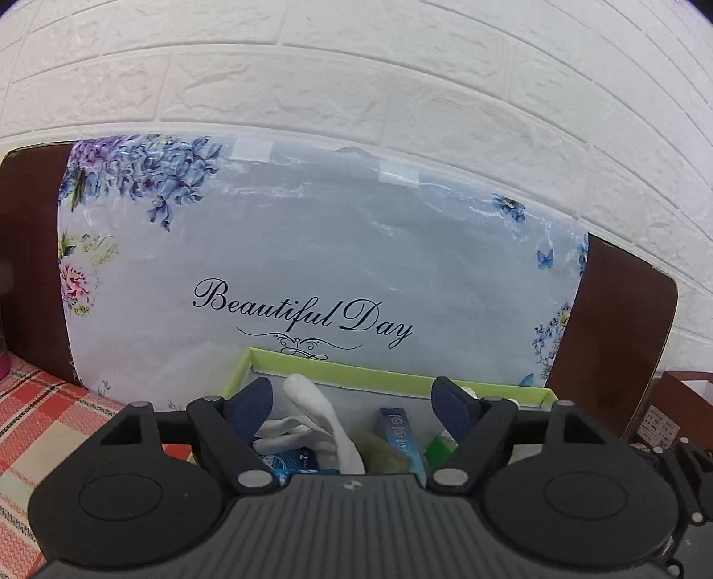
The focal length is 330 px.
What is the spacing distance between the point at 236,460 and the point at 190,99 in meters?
0.28

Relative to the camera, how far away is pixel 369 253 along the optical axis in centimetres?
24.0

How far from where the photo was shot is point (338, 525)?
0.156ft

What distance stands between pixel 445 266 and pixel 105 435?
23.5 centimetres

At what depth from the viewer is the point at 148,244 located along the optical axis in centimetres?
22.7

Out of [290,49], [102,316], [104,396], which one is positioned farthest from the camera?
[104,396]

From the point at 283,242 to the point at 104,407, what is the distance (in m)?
0.25

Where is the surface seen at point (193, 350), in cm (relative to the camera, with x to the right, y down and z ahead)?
(-13.6, 4.2, 26.0)

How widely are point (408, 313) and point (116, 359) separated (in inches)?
10.89

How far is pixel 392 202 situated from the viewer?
0.754 ft

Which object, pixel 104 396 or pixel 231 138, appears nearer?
pixel 231 138

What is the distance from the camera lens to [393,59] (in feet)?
0.71

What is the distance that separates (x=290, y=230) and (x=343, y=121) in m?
0.10

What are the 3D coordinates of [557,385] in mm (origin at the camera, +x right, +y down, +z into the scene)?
(213, 87, 287)

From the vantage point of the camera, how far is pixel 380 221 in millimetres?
233

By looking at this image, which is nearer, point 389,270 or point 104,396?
point 389,270

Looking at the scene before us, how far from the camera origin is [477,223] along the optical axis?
0.24 meters

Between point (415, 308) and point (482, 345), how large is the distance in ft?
0.23

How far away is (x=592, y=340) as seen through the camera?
0.28 meters

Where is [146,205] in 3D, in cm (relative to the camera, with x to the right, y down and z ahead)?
(-16.2, -7.6, 21.8)

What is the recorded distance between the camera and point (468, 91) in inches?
8.90

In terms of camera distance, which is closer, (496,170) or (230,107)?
(230,107)

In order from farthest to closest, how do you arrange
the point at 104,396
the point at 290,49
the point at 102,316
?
the point at 104,396 > the point at 102,316 > the point at 290,49
